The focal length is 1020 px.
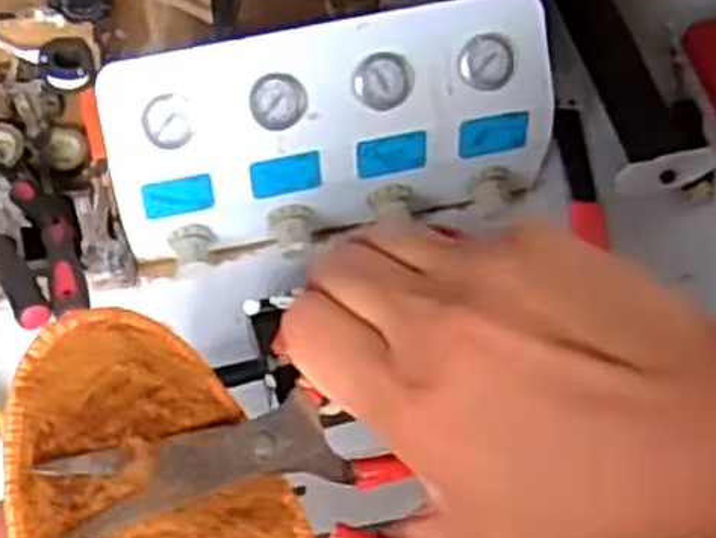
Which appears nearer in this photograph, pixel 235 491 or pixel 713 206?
pixel 235 491

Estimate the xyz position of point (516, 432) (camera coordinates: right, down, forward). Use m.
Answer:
(0.042, 0.044, 0.289)

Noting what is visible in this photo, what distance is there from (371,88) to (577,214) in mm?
260

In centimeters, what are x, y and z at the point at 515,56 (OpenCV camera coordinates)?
(13.2, -18.1, 88.8)

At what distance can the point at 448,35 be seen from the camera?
2.854 feet

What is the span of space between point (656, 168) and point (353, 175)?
0.273 meters

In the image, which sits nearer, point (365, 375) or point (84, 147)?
point (365, 375)

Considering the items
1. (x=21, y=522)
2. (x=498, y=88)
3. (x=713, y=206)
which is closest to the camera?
(x=21, y=522)

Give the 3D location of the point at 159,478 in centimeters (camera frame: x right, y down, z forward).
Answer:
(-5.9, 6.2, 30.0)

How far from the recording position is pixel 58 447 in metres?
0.304

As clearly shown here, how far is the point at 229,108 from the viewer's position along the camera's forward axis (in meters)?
0.850

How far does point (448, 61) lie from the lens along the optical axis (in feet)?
2.873

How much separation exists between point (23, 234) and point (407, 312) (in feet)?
2.246

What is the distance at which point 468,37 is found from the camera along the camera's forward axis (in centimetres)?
87.4

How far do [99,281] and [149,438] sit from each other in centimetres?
62.9

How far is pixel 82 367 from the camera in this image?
0.314 m

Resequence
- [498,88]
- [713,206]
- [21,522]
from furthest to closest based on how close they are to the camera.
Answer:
[713,206], [498,88], [21,522]

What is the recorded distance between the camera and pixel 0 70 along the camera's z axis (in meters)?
1.004

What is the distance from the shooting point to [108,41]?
1.069m

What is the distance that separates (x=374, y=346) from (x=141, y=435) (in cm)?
7.6

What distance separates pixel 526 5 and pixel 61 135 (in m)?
0.453

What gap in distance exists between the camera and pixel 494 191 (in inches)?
37.70
